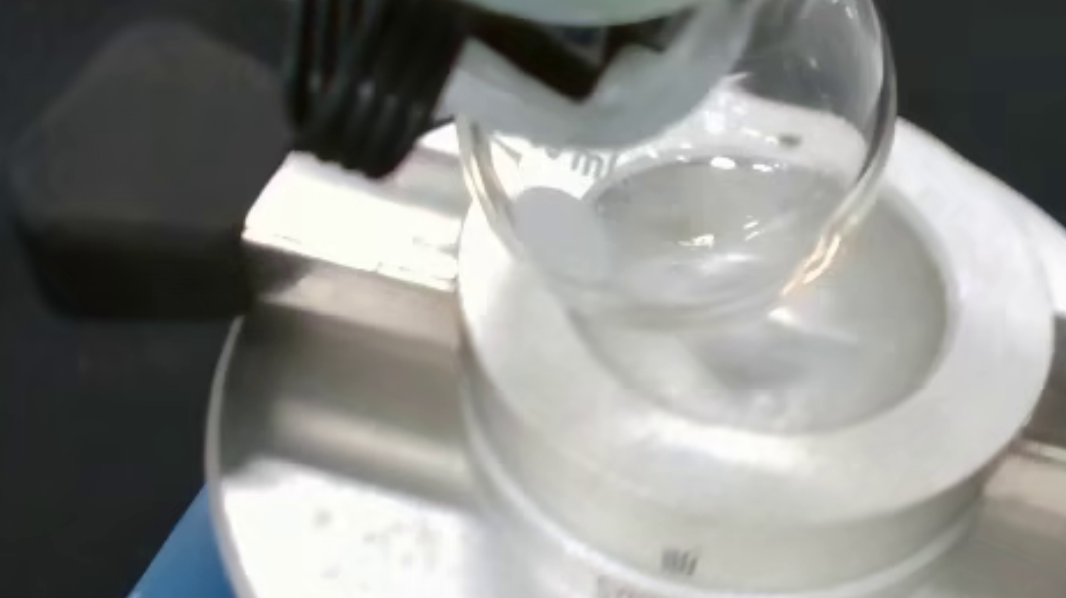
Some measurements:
The scene depth at the black handle at (140, 174) is 18.3 cm.
The breadth of the black handle at (140, 174) is about 2.9 cm.
